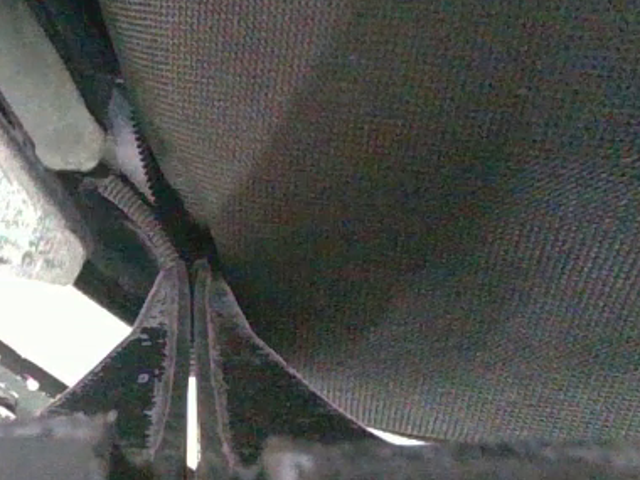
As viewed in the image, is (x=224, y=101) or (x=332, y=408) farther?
(x=224, y=101)

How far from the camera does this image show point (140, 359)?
0.308 ft

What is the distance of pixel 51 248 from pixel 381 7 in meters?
0.069

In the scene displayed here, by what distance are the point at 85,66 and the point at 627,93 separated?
10.2 cm

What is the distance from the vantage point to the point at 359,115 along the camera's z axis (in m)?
0.117

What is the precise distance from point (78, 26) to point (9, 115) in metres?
0.039

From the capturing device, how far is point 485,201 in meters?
0.120

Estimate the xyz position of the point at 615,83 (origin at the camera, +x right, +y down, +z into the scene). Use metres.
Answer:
(0.040, -0.022, 0.107)

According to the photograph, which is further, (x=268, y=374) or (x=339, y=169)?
(x=339, y=169)

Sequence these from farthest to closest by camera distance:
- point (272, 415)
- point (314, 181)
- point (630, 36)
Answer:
point (314, 181)
point (630, 36)
point (272, 415)

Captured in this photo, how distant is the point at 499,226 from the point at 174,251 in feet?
0.201

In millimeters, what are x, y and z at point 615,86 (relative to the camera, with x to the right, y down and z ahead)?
(40, -21, 107)

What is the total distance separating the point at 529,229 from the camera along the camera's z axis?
0.401 ft

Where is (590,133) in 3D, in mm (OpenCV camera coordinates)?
(38, -15, 111)

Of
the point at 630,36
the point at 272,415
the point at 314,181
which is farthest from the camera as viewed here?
the point at 314,181

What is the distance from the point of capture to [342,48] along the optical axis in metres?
0.112

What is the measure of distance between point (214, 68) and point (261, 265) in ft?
0.129

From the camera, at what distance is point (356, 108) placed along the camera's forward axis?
0.117m

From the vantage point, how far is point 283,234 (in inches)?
5.31

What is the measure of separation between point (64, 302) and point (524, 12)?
0.586 feet

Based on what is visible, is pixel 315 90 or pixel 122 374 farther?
pixel 315 90

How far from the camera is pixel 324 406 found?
83mm

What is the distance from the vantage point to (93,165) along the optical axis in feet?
0.515
